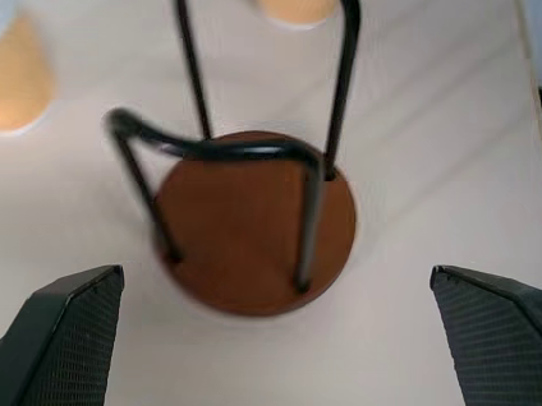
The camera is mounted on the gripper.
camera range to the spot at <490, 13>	343 millimetres
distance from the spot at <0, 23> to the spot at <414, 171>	232 millimetres
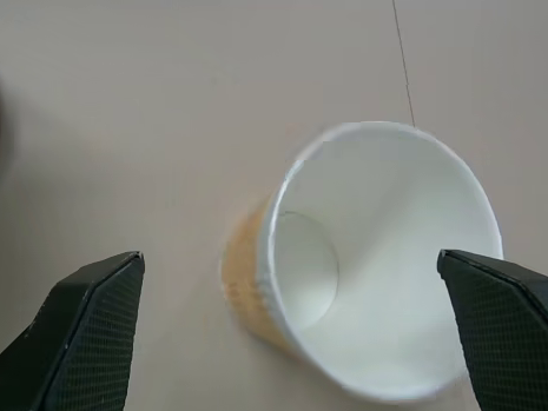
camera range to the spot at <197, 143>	214 millimetres
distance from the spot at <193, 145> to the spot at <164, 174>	20 millimetres
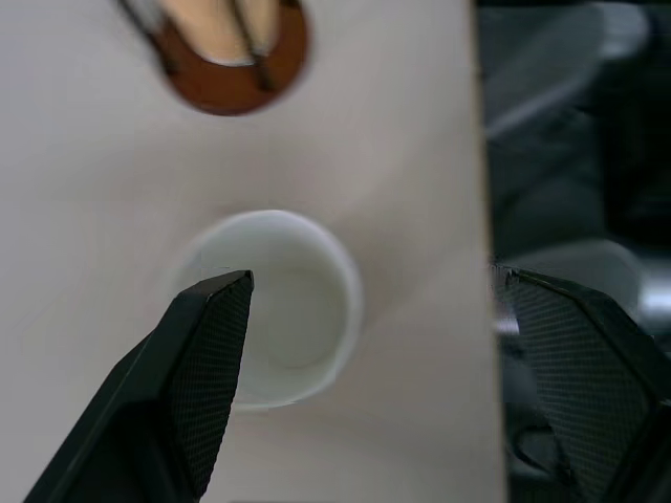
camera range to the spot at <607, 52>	359 millimetres
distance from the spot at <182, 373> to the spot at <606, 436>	70 millimetres
